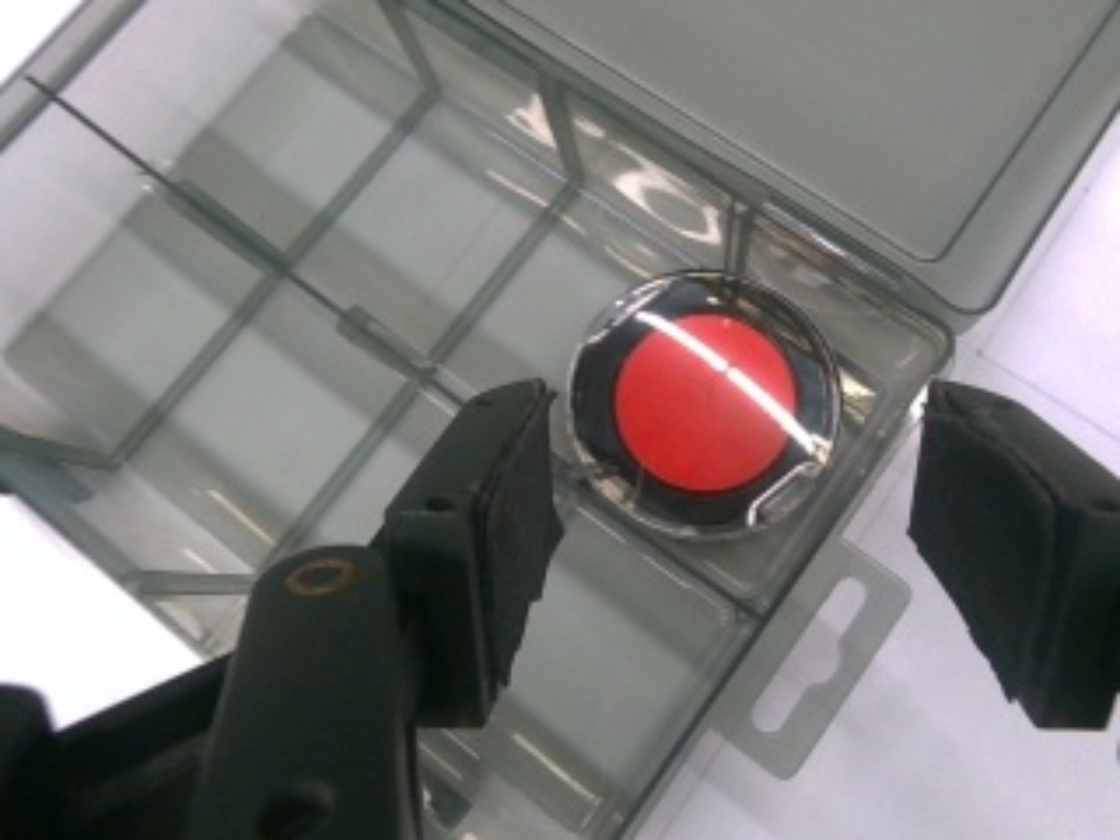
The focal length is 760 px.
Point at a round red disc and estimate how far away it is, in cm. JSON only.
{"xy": [705, 432], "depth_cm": 16.7}
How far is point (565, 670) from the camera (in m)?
0.17
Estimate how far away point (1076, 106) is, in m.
0.19
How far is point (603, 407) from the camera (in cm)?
16.9
